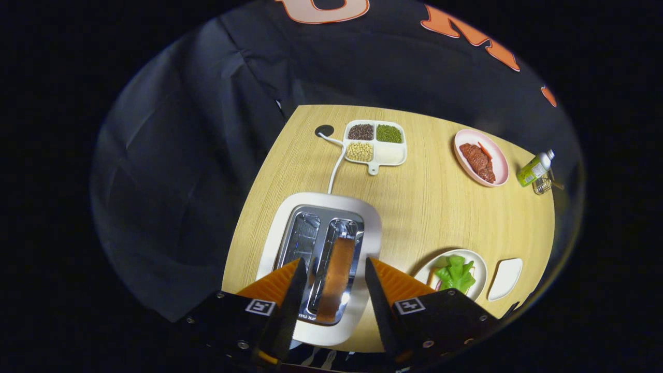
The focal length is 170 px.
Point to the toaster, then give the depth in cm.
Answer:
[321, 258], 17.2 cm

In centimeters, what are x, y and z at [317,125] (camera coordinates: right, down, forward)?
(-6.1, -25.6, 51.2)

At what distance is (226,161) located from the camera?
67.5cm

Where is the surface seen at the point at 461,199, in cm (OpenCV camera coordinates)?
(30.3, 1.6, 33.3)

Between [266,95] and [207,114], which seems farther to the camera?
[266,95]

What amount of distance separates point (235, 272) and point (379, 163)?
0.460 meters

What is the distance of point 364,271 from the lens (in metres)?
0.145

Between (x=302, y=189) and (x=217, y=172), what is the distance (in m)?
0.523

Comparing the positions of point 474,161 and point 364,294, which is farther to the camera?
point 474,161

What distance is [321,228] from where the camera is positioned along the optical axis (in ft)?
0.601

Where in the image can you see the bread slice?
[336,276]

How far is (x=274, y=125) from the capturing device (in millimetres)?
782

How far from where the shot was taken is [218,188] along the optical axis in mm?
646

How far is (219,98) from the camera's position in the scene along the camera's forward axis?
47.2 centimetres

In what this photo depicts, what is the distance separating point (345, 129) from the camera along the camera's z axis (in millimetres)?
480

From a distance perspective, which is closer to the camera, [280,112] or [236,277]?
[236,277]

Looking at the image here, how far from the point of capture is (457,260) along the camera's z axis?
24.4cm

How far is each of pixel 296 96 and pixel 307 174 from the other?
2.019 feet

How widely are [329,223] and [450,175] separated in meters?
0.366
